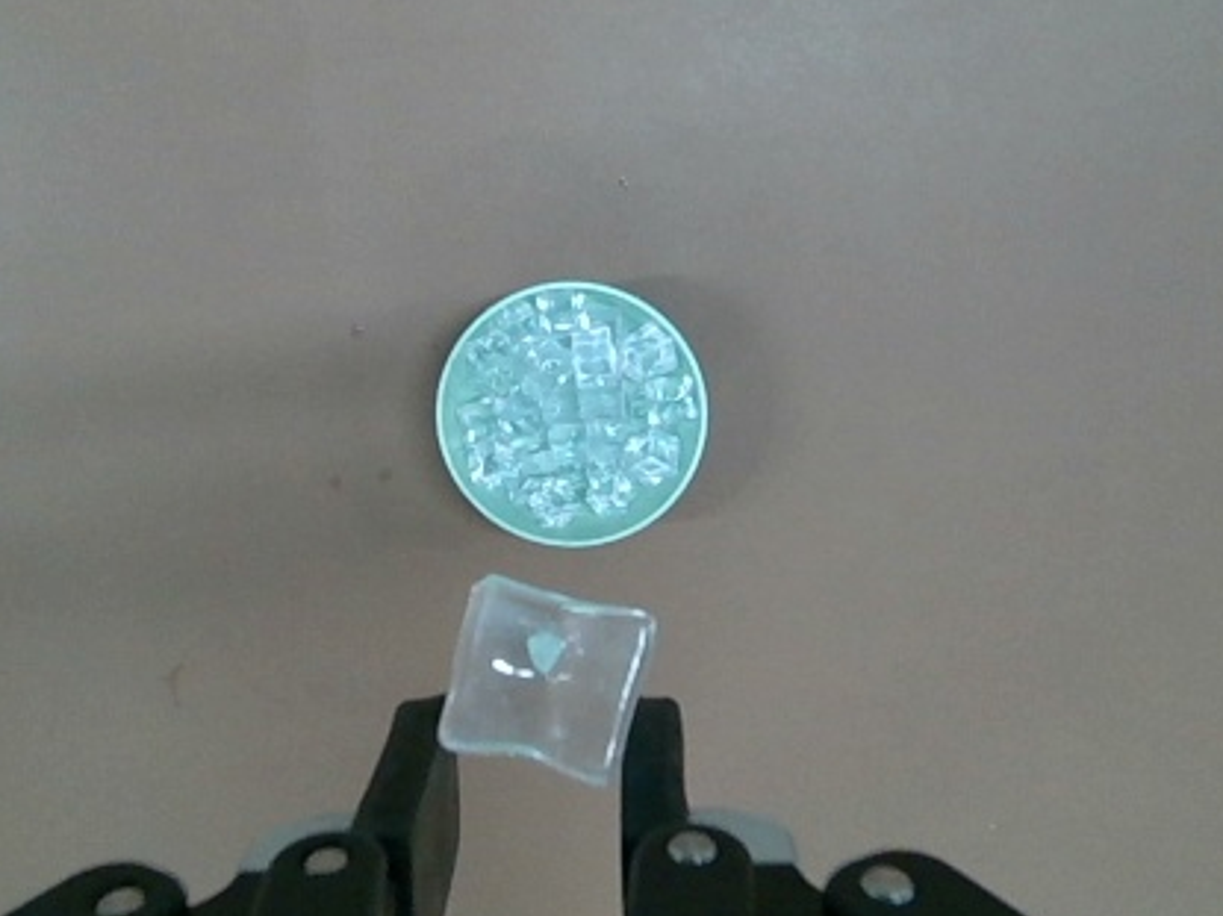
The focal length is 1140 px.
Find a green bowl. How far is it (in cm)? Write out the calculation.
Position in the image: (452, 407)
Edges: (437, 413), (708, 413)
Size in pixels = 708 - 437 = 271 px
Physical size: about 13.6 cm
Distance from the camera = focal length * physical size / size in pixels = 1140 * 13.6 / 271 = 57.2 cm
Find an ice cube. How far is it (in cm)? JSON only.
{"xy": [549, 673], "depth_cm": 16.6}
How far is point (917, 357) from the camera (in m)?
0.612
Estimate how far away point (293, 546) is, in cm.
63.4
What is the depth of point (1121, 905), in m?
0.666
